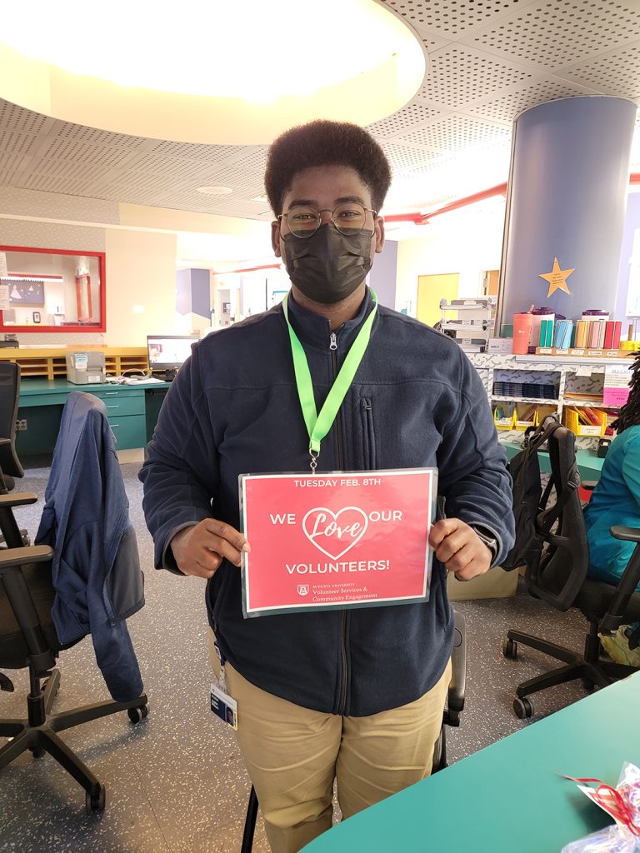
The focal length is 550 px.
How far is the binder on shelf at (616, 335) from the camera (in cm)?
319.7
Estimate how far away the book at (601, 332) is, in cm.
322.8
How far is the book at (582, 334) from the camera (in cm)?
328.7
